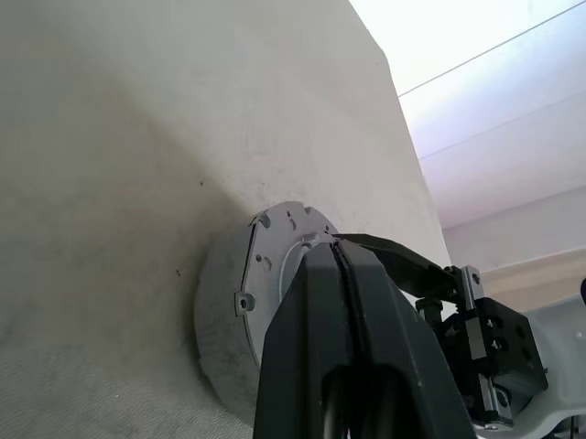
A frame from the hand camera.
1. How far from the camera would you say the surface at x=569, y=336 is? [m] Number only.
0.158
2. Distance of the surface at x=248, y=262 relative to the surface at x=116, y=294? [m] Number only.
0.046
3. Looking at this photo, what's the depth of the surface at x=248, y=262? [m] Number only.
0.127
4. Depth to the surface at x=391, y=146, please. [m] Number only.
0.555
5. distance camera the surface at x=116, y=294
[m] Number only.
0.121
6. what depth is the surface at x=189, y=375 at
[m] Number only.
0.135
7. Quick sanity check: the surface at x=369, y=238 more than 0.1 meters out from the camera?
Yes
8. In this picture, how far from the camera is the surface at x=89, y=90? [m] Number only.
0.138
